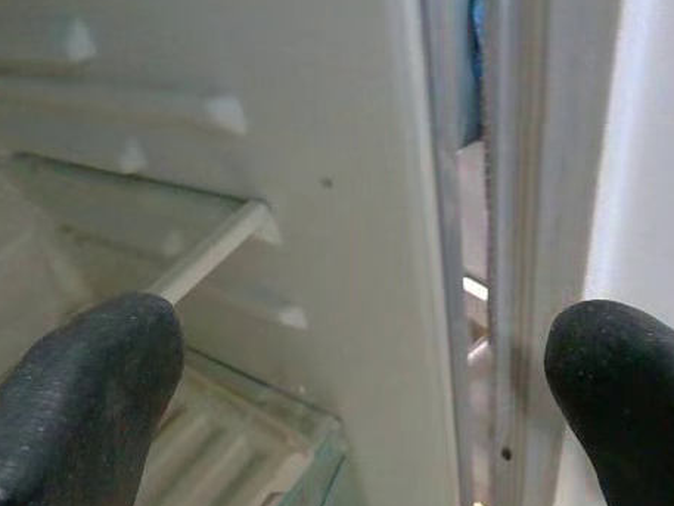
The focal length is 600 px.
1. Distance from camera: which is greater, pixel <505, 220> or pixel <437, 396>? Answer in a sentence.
Pixel <437, 396> is further.
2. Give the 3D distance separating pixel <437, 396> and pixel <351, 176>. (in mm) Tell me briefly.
137 mm or so.
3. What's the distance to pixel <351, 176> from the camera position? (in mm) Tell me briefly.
Roughly 233 mm.
